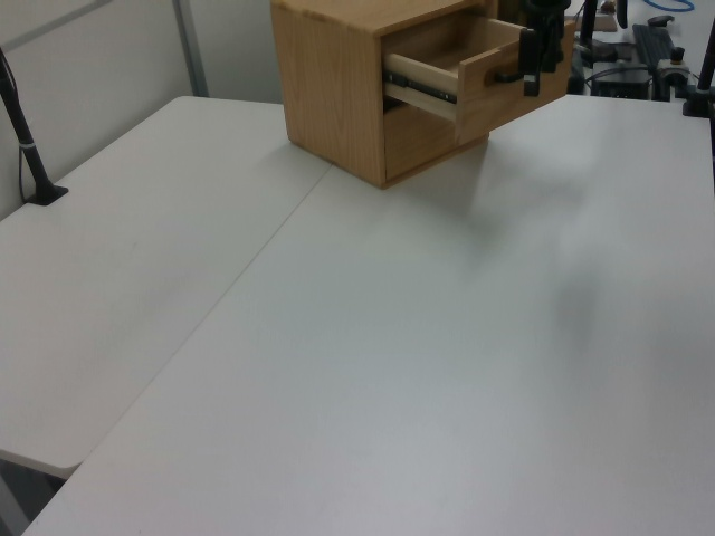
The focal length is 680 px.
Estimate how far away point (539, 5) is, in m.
0.949
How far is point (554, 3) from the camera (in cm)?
94.5
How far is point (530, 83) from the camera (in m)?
1.002
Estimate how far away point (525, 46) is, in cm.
96.2
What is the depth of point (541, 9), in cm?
95.2
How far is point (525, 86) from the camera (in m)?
1.009
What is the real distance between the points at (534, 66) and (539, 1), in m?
0.086
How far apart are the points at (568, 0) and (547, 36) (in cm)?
5.3
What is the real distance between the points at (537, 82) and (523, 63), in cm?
4.1
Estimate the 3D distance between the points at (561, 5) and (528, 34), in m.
0.061
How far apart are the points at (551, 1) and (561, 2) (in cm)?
1.6
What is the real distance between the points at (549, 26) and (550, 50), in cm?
8.4
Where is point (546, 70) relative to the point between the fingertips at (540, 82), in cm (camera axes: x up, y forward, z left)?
2.6, 3.0, -1.9
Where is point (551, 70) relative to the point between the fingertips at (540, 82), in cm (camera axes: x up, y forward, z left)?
2.5, 2.6, -2.5
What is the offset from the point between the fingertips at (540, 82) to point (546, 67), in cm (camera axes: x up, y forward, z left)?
3.0, 2.6, -1.8
